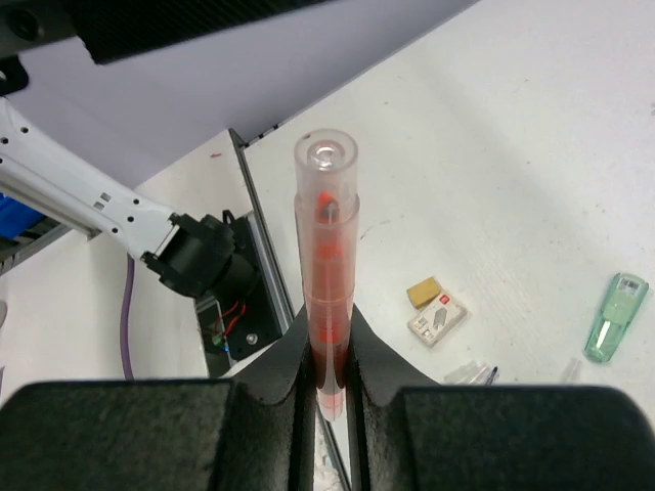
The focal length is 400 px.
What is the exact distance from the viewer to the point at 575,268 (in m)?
0.391

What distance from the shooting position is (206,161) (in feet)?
2.194

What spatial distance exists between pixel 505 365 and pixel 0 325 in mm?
830

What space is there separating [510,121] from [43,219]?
0.972m

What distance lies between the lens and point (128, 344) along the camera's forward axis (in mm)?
577

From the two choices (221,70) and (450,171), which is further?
(221,70)

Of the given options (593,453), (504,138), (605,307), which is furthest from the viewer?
(504,138)

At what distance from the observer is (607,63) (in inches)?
18.40

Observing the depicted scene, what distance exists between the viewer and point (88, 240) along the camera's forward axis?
2.347 ft

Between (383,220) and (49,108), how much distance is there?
1.607 feet

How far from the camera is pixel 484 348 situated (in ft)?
1.290

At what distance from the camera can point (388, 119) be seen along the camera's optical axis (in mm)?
565

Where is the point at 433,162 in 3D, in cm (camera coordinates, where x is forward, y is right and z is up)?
(50.6, 12.3, 11.3)

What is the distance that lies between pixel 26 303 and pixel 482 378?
0.769 meters

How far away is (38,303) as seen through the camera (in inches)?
27.50

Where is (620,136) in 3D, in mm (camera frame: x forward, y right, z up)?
(426, 305, 123)

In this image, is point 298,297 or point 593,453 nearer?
point 593,453
